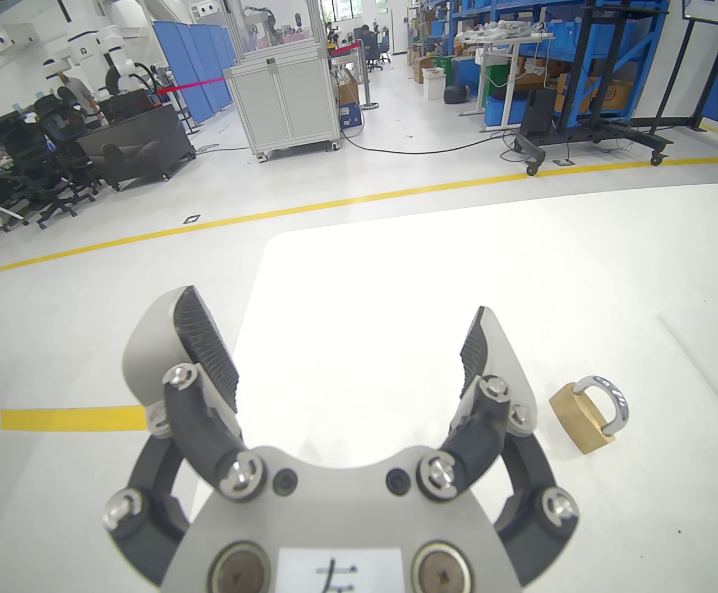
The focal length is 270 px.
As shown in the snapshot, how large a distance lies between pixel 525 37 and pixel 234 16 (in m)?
2.565

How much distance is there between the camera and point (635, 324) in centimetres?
25.5

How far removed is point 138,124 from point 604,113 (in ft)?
15.946

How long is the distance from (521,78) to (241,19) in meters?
2.650

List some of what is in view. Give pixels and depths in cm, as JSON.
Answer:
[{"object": "brass padlock", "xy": [583, 413], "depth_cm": 19.1}]

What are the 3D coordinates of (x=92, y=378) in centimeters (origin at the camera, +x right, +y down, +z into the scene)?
(-131.2, 41.1, 128.9)

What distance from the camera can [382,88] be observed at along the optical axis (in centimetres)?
508.3

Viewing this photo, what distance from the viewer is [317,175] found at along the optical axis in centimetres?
260.0

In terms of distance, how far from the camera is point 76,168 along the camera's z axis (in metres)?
3.382

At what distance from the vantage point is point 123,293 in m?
1.770

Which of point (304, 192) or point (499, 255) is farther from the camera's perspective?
point (304, 192)

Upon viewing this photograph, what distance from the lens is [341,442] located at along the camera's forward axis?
0.227 m

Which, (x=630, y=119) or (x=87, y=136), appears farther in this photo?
(x=87, y=136)

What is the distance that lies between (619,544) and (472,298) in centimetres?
23.2

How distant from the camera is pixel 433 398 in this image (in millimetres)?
241

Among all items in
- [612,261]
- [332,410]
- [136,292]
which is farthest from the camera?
[136,292]

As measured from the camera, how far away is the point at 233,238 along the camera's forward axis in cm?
202.0

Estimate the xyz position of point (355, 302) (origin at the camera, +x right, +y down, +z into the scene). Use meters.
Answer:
(0.007, 0.006, 0.335)
